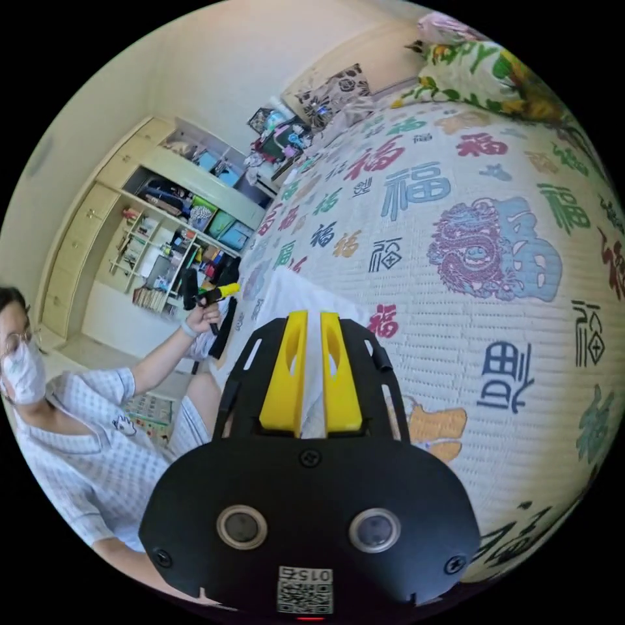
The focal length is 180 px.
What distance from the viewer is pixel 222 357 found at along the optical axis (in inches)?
22.62

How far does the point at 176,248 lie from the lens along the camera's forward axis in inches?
70.66

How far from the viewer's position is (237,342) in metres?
0.515

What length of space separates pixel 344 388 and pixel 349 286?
219mm

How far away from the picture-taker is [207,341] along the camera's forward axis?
1.933 ft

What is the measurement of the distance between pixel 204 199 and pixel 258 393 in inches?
99.93

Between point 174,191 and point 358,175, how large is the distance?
2.529 metres

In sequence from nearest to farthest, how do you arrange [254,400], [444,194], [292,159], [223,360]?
[254,400], [444,194], [223,360], [292,159]

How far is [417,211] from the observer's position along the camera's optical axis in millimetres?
223

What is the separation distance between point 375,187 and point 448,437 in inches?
16.73

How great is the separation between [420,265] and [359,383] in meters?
0.190

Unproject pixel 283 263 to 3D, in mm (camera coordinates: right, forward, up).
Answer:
(-82, 480, 144)

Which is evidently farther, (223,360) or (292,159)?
(292,159)

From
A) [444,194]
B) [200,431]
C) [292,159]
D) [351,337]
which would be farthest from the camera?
[292,159]

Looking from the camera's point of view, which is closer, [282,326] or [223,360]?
[282,326]

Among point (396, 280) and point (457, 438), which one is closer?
point (457, 438)

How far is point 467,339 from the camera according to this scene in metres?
0.137

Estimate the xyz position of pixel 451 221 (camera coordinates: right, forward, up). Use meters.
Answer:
(0.180, 0.179, 0.123)

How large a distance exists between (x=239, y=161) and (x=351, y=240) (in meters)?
2.620

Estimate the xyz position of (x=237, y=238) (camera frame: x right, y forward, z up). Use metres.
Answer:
(-0.998, 2.160, 1.019)

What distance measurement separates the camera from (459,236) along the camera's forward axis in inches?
6.53

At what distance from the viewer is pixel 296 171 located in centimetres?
93.0

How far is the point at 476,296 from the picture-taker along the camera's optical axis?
140mm
